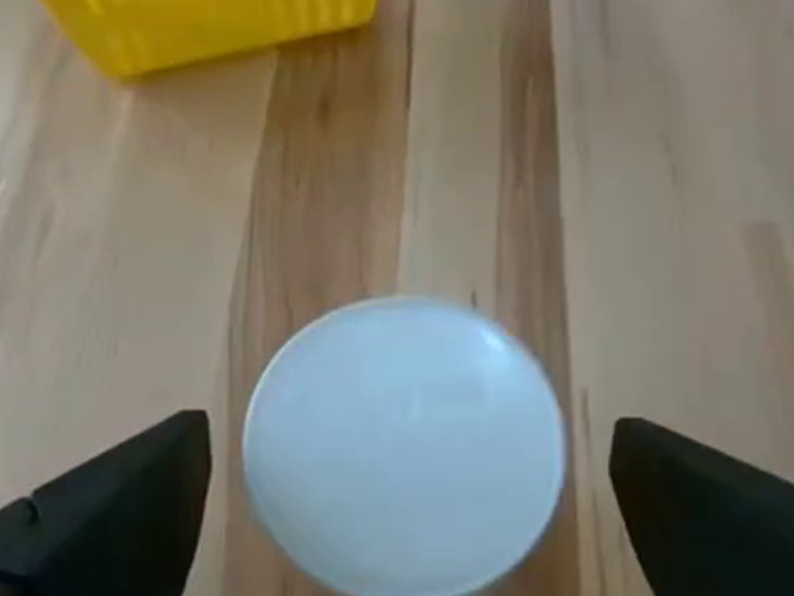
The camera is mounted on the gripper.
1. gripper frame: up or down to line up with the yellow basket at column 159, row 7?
up
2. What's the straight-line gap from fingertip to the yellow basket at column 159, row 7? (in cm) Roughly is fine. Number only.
15
